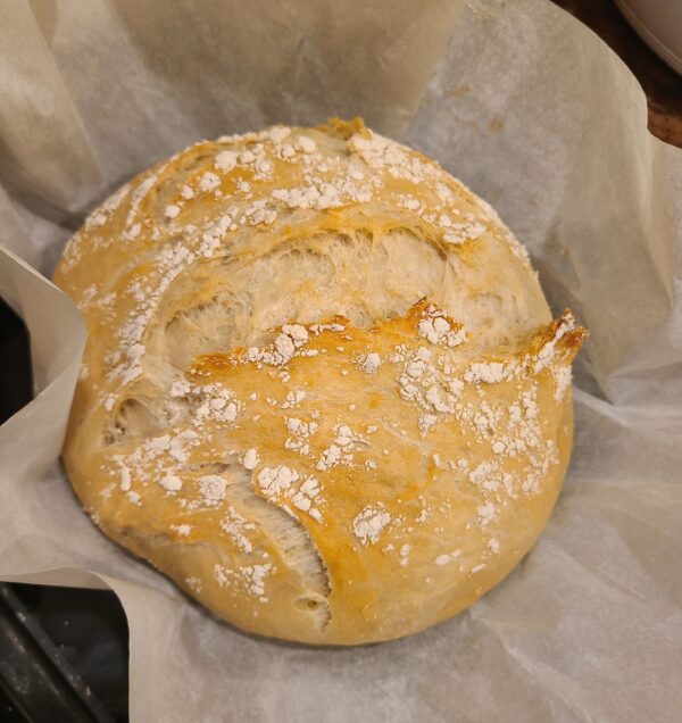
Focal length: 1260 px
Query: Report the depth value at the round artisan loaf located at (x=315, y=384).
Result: Looks like 47.3 centimetres.
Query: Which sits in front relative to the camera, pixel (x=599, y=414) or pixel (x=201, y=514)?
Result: Pixel (x=201, y=514) sits closer.
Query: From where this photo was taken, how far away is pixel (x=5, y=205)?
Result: 53.5 centimetres.
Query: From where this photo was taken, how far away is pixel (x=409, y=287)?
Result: Roughly 49.6 centimetres from the viewpoint.
